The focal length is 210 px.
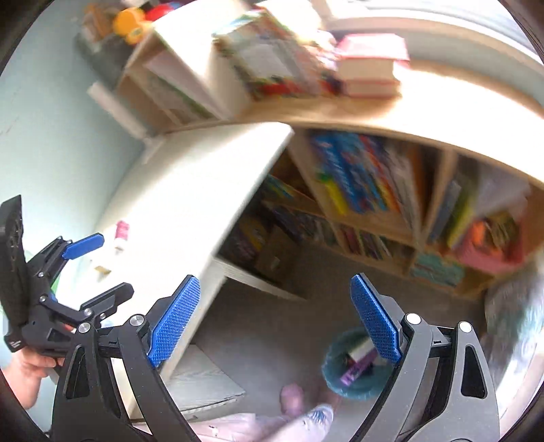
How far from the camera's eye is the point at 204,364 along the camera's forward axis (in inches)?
32.84

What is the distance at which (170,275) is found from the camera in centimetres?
25.4

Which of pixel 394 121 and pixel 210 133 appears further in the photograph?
pixel 210 133

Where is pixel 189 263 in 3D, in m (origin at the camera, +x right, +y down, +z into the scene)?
(-0.110, 0.053, 0.248)

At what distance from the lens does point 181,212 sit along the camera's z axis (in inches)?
12.25

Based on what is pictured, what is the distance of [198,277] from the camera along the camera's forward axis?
0.24 m

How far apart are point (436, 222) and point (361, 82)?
316 millimetres

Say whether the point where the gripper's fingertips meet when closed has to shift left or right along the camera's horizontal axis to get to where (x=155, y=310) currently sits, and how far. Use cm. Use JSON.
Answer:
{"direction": "left", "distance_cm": 5.3}

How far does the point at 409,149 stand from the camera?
272 millimetres

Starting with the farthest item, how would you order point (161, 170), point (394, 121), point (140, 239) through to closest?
point (161, 170) > point (140, 239) > point (394, 121)

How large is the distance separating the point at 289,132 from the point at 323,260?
73.9cm

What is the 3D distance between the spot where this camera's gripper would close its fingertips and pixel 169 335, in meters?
0.07

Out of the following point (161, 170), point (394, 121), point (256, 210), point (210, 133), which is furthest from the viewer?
point (256, 210)

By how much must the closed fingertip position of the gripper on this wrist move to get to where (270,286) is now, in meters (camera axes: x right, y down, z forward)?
(-0.015, 0.164, 0.495)

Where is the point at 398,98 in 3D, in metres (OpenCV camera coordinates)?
(0.191, -0.189, 0.238)

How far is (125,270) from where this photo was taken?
323 millimetres

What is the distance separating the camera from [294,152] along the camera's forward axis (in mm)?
408

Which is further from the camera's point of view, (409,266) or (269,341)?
(269,341)

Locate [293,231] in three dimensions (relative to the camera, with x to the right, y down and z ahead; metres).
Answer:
(0.088, 0.045, 0.956)

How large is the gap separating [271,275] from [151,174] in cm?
59.9

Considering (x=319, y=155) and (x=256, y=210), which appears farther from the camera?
(x=256, y=210)

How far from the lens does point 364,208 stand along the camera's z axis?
0.55 m

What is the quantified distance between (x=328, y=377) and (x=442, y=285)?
1.752ft

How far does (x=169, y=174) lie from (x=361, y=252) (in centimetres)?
75.9

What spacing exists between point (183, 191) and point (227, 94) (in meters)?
0.22

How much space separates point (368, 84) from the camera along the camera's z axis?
0.24 meters

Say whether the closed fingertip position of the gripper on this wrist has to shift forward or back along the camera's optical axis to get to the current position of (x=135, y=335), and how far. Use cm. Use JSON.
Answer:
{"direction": "back", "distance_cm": 7.3}
